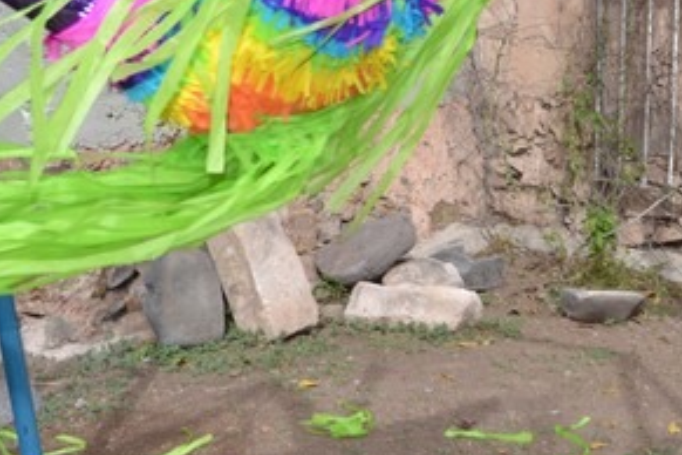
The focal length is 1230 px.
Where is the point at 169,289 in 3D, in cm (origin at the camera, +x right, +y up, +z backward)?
(-59, -21, -429)

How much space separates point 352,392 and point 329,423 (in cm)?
33

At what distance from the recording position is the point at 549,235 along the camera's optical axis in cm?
534

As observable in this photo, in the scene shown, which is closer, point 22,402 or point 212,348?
point 22,402

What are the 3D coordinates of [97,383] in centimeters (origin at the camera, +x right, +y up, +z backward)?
(-76, -48, -388)

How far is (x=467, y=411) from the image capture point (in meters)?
3.62

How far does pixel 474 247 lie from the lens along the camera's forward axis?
5519 millimetres

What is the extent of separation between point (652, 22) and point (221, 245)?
7.15 feet

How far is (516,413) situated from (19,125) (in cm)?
186

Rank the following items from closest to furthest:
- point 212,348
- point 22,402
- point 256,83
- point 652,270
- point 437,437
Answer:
point 256,83 → point 22,402 → point 437,437 → point 212,348 → point 652,270

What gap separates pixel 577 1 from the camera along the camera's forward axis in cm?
547

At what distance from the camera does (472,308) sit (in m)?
4.54

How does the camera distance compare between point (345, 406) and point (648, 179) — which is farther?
point (648, 179)

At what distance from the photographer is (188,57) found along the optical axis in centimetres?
140

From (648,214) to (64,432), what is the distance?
2.91m

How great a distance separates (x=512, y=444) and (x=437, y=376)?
642 millimetres

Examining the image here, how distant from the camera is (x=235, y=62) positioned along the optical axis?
157cm

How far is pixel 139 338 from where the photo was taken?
169 inches

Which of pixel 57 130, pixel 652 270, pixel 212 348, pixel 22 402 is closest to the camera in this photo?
pixel 57 130

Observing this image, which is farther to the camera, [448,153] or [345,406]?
[448,153]

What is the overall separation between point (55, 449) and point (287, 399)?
71 cm

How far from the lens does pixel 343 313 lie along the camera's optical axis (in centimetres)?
465

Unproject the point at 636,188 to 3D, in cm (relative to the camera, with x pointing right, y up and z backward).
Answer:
(131, 17, -538)
